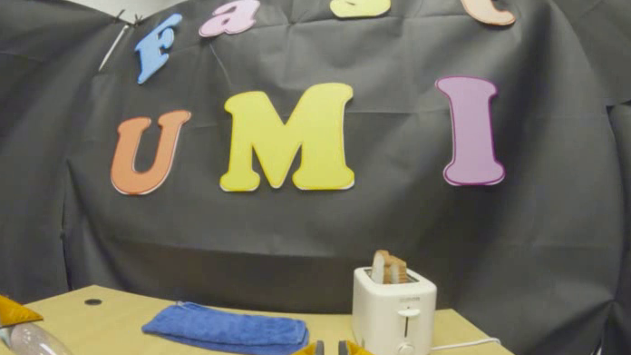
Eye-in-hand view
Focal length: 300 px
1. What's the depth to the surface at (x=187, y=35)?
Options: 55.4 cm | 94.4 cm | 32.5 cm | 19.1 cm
94.4 cm
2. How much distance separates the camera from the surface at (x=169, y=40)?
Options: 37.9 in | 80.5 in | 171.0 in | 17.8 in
37.9 in
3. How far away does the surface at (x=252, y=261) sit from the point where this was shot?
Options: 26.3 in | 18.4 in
26.3 in
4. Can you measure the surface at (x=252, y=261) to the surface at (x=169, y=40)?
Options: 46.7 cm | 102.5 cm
102.5 cm
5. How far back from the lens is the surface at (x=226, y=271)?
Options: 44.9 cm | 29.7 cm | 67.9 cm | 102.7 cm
67.9 cm
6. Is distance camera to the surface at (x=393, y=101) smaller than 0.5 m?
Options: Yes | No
No
